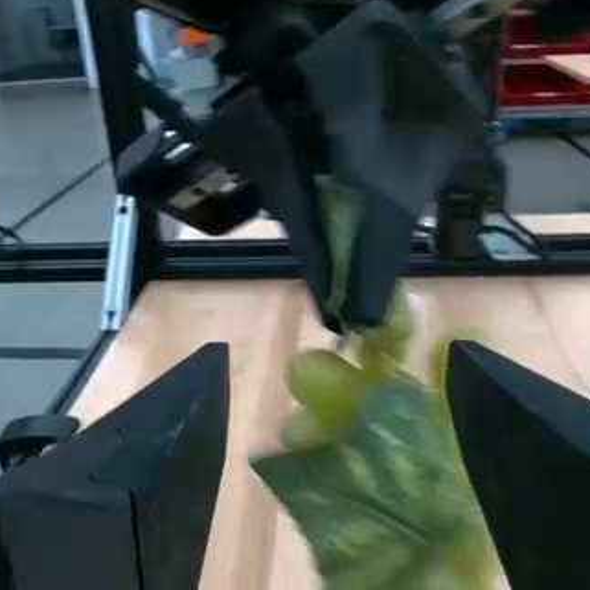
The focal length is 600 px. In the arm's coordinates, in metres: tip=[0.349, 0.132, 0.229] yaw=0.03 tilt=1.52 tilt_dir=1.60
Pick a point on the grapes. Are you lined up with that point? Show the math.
Grapes: at (333, 388)
Where the gripper would land, going straight down: (349, 571)
Offset right in the image: about 0.001 m
Offset up in the image: about 0.028 m
Image right, in the arm's axes = (cos(yaw), sin(yaw)) = (cos(0.03), sin(0.03)) = (1.000, 0.030)
Image up, in the arm's axes = (-sin(yaw), cos(yaw)) = (-0.030, 1.000)
Move = offset right * image right + offset up * image up = 0.001 * (1.000, 0.030) + 0.028 * (-0.030, 1.000) = (0.000, 0.028) m
Goal = tip + move = (0.349, 0.132) + (0.000, 0.028) = (0.349, 0.160) m
Length of the move = sqrt(0.000^2 + 0.028^2) = 0.028 m
Lined up (within 0.02 m)? 0.028 >= 0.02, so no
